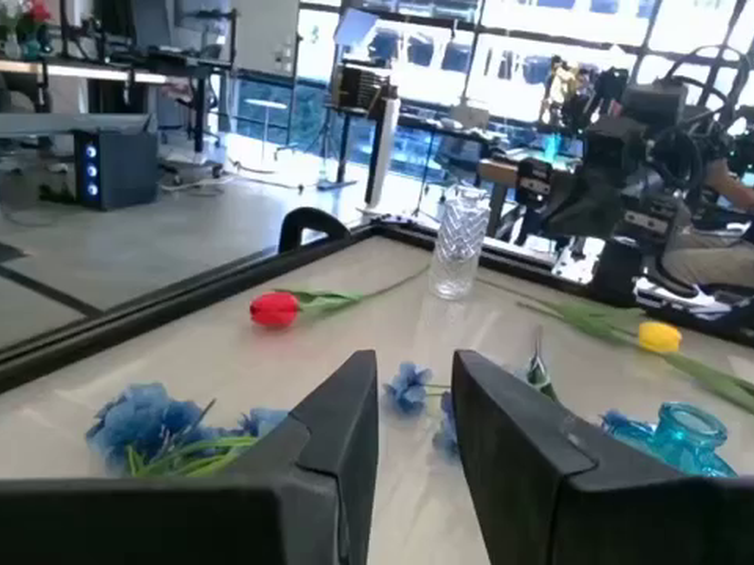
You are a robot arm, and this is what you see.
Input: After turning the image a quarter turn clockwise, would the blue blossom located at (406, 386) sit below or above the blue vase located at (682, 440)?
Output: Above
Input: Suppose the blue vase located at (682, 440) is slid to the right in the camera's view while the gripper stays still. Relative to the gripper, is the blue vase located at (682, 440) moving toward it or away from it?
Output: Away from it
